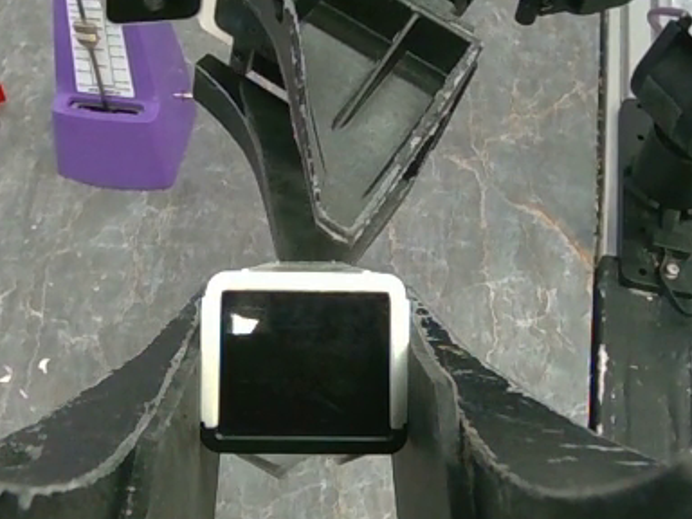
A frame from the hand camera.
1. Find the distance between pixel (318, 107) and the camera.
Depth: 24.1 cm.
2. Checking: how far is pixel (92, 291) from my camera right now?
Roughly 54.5 cm from the viewpoint.
3. is the camera less than 40 cm away from pixel (83, 148)
Answer yes or no.
no
4. is pixel (464, 175) nearer to camera compared to pixel (496, 455)
Answer yes or no.
no
